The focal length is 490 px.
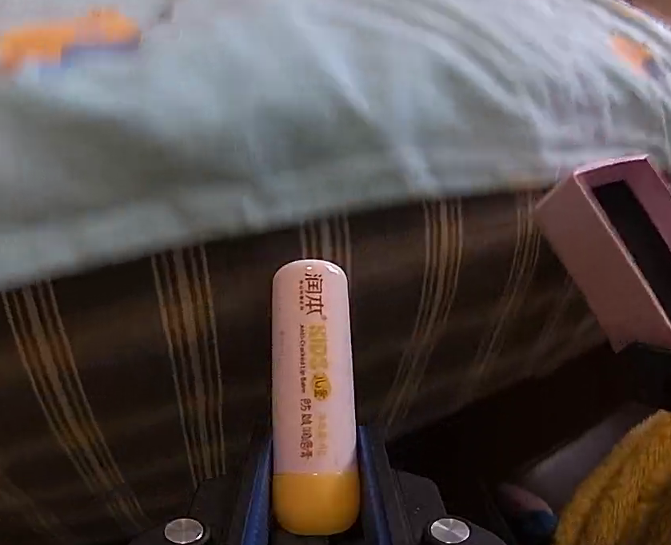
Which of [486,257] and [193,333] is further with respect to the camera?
[486,257]

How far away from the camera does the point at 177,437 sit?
0.490ft

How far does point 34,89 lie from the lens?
9.9cm

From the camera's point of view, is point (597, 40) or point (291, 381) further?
point (597, 40)

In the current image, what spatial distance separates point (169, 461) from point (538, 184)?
0.531ft

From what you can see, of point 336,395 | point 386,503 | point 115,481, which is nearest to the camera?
point 386,503

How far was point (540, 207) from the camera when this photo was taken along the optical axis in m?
0.150

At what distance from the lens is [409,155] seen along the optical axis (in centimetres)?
13.6

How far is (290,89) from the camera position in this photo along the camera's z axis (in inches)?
4.84

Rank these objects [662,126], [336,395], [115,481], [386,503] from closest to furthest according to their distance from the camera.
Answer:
[386,503] < [336,395] < [115,481] < [662,126]

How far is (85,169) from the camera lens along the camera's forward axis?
0.102 m

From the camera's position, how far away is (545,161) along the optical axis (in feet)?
0.529

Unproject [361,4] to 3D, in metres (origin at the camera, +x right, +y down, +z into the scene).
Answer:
(0.010, -0.101, 0.165)

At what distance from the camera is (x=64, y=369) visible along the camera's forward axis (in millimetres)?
113

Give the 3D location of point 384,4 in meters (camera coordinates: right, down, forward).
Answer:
(0.019, -0.104, 0.171)

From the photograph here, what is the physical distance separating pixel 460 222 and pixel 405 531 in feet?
0.331

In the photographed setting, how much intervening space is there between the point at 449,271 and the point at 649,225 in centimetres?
9.2

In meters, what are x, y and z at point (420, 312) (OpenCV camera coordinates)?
(0.028, 0.013, 0.161)

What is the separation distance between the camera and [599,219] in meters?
0.132

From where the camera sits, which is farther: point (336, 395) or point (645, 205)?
point (645, 205)

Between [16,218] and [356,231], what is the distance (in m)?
0.088

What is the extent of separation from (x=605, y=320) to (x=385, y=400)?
0.299 ft

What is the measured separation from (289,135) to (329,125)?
1.1 centimetres
